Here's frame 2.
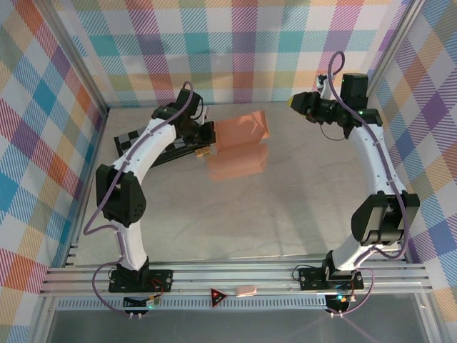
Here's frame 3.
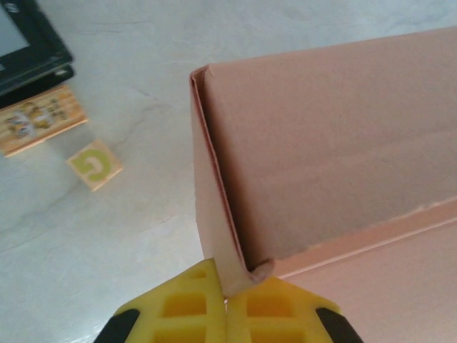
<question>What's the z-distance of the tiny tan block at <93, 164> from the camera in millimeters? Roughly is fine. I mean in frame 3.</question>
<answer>215 mm</answer>
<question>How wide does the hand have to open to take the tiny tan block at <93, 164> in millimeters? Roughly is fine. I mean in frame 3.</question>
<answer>30 mm</answer>
